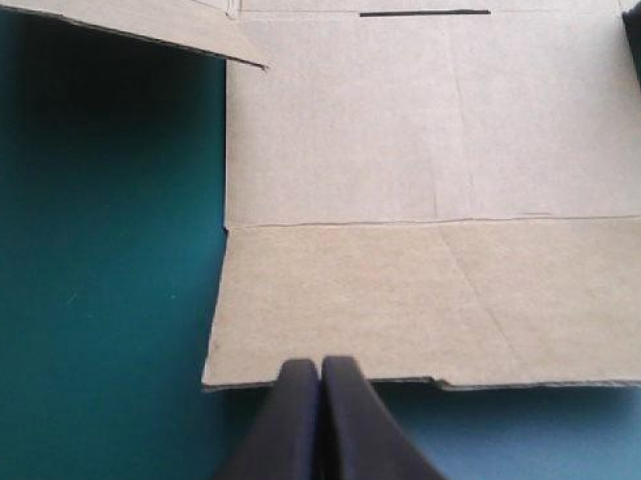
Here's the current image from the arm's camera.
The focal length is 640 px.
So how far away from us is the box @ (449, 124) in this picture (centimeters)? Its depth is about 25.1 cm.
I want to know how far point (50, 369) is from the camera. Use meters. Somewhere near 0.208 m.
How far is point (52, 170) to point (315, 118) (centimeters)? About 9.8 cm apart.
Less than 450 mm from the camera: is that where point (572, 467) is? yes
